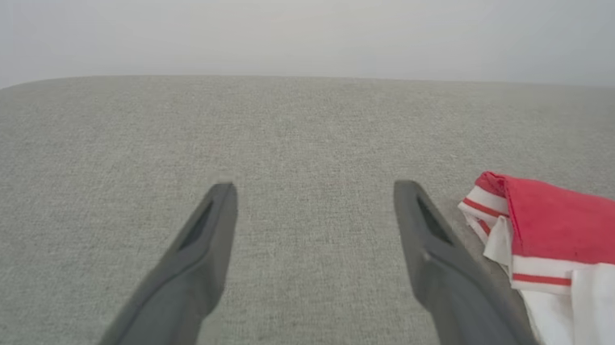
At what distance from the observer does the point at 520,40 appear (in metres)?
0.609

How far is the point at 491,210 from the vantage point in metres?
0.236

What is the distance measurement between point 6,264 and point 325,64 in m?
0.487

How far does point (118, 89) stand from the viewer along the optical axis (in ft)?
1.349

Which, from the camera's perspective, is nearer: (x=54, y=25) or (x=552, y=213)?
(x=552, y=213)

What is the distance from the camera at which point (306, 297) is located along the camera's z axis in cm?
21.9

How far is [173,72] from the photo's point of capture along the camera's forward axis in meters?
0.615

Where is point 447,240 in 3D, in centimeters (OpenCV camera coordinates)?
(2.9, 1.4, 8.3)

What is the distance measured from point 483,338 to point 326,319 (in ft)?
0.499

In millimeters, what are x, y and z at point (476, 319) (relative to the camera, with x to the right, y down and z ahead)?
(28, 25, 68)

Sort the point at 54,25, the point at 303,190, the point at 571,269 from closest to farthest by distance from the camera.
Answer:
the point at 571,269 < the point at 303,190 < the point at 54,25

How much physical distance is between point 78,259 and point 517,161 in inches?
12.28

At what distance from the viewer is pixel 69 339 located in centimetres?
20.3

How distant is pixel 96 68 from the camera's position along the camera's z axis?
0.604 m

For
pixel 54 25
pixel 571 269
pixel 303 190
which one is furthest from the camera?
pixel 54 25

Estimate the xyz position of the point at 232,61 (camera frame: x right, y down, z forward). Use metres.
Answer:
(-0.118, -0.175, 0.608)

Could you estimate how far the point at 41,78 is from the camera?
610 mm

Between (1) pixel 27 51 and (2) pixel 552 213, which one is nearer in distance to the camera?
(2) pixel 552 213

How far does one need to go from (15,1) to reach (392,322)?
645 mm

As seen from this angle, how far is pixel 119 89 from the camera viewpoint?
1.349 feet

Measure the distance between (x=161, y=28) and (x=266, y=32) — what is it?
156mm

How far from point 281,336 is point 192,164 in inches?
6.01
